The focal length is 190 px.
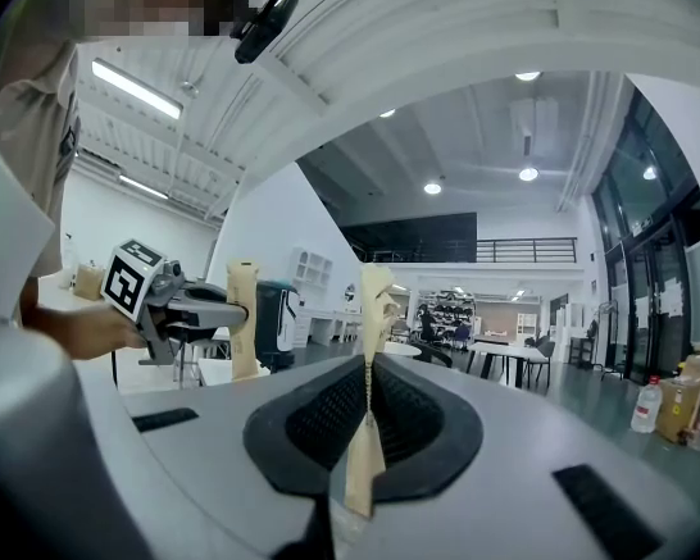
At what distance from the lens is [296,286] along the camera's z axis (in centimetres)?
397.2

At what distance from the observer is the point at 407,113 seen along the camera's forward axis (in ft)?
13.04

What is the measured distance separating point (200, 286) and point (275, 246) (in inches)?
142.33

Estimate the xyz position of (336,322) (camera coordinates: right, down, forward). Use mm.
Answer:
(-340, 1055, 4802)

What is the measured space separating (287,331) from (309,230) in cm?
250.7

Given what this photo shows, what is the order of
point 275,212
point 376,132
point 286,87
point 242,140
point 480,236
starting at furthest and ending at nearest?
point 480,236
point 376,132
point 275,212
point 242,140
point 286,87

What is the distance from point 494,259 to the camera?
525.7 cm

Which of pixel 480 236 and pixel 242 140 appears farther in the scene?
pixel 480 236

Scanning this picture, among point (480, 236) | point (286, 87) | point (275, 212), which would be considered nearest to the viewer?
point (286, 87)

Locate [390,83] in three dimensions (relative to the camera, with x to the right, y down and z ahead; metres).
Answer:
(0.226, -1.256, 0.859)

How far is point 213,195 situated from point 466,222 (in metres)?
8.19

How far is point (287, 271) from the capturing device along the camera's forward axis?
388.4cm

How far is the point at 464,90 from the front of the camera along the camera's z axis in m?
2.78

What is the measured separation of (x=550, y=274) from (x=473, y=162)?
4.36m

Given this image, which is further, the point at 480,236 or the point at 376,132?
the point at 480,236

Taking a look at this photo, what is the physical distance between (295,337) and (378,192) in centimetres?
723.3

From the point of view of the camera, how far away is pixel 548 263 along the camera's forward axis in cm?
400.2

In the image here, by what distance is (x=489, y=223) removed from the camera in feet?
18.10

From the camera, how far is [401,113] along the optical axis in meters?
4.03

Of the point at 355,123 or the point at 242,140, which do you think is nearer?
the point at 355,123

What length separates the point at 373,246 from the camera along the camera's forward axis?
9.40 meters

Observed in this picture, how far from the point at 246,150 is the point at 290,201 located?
165.7 cm

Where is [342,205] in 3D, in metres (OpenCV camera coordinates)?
(-0.417, -3.878, 9.645)
